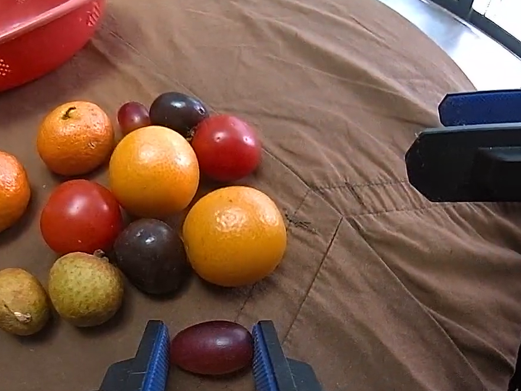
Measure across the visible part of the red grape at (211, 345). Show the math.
Real size ≈ 2.0 cm
Endpoints: (211, 320), (211, 377)
Size in the image = 377 - 320 = 57 px
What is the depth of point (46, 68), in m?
0.218
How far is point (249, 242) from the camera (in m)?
0.126
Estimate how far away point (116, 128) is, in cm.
19.2
